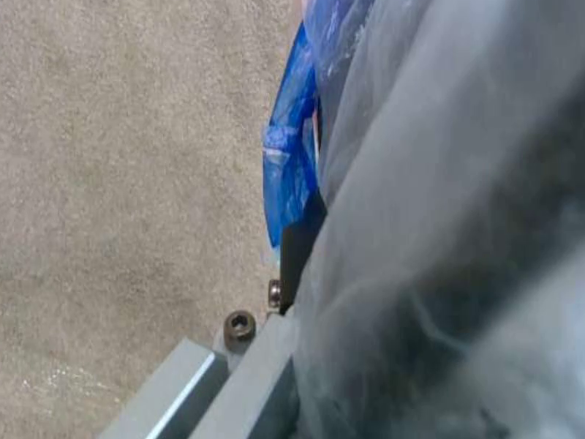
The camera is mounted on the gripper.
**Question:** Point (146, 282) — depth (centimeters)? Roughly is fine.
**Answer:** About 39 centimeters.

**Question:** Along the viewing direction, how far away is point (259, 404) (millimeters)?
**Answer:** About 73 millimeters.

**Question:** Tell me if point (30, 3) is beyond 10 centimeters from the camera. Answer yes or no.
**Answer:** Yes.

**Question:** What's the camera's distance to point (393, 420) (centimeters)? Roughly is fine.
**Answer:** About 7 centimeters.

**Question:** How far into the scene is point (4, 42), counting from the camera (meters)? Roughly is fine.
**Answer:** About 0.31 meters.

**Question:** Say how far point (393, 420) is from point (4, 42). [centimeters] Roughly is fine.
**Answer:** About 39 centimeters.

